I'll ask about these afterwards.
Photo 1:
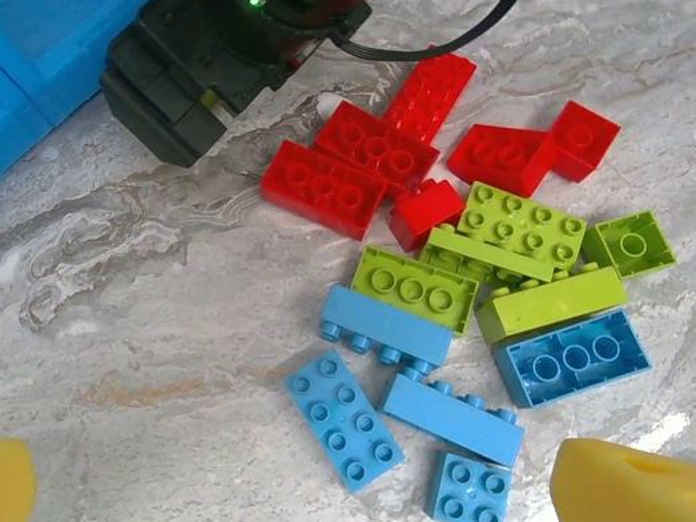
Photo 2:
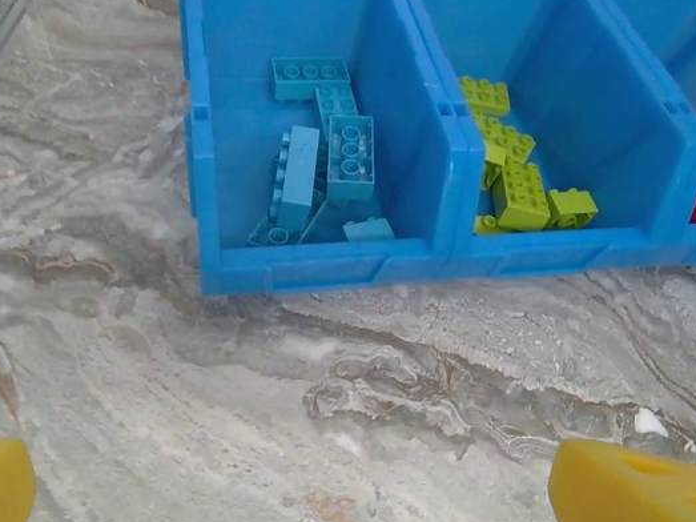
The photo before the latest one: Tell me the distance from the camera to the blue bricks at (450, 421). 24 centimetres.
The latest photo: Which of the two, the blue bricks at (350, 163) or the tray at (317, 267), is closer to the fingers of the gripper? The tray.
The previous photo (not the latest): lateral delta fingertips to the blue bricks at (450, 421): 8 centimetres right.
